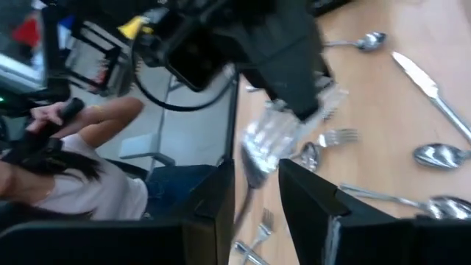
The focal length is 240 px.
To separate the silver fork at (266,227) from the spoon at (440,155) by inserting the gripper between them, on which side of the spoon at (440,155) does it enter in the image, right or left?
Left.
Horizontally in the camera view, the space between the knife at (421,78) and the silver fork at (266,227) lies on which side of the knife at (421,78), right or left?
Left.
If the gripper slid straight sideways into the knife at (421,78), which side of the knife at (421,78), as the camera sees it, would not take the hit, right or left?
Right.
